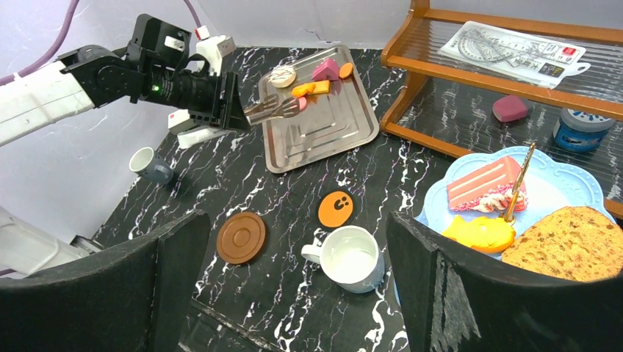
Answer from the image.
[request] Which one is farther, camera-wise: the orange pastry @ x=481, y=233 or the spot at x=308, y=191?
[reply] spot at x=308, y=191
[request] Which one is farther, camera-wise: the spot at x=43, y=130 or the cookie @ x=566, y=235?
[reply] spot at x=43, y=130
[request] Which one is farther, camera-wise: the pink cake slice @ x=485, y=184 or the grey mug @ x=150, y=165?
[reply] grey mug
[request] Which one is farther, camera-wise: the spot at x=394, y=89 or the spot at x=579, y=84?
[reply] spot at x=394, y=89
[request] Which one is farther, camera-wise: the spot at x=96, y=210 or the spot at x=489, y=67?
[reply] spot at x=96, y=210
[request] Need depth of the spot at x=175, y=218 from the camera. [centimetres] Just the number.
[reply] 74.1
